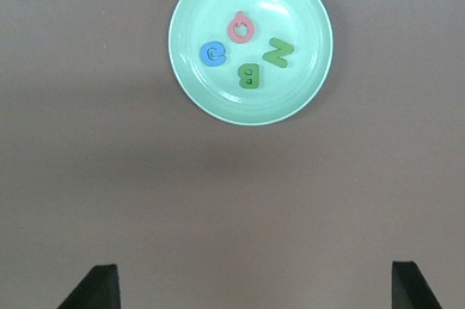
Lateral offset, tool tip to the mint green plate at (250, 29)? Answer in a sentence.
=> With respect to the gripper tips, the lateral displacement of the mint green plate is 29 mm to the left.
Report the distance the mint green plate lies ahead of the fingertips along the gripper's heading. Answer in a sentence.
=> Along the gripper's pointing direction, the mint green plate lies ahead of the fingertips by 426 mm.
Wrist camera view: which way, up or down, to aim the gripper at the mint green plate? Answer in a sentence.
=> To line up on the mint green plate, the camera view shows the gripper should go up.
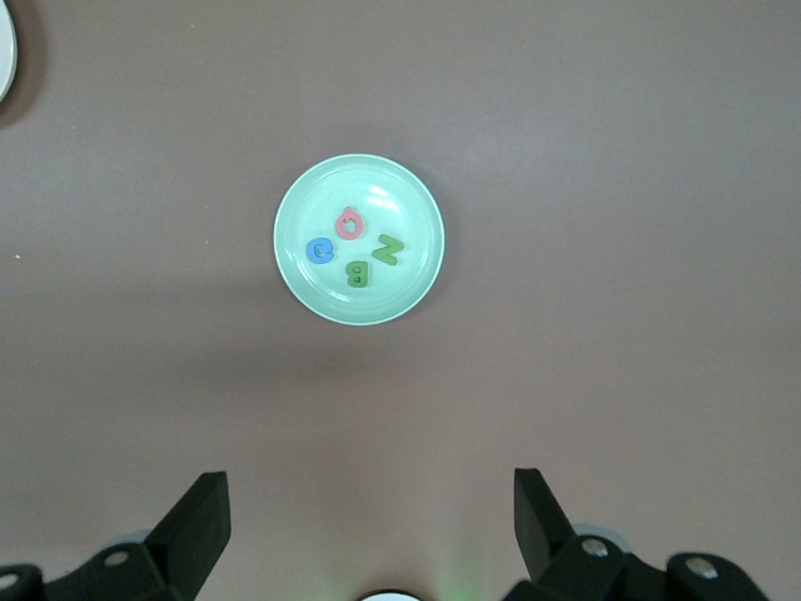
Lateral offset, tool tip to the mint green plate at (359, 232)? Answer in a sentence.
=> With respect to the gripper tips, the lateral displacement of the mint green plate is 37 mm to the left.
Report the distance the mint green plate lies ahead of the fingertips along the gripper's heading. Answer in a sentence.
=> Along the gripper's pointing direction, the mint green plate lies ahead of the fingertips by 432 mm.
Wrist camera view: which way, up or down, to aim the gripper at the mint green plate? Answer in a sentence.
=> To line up on the mint green plate, the camera view shows the gripper should go up.
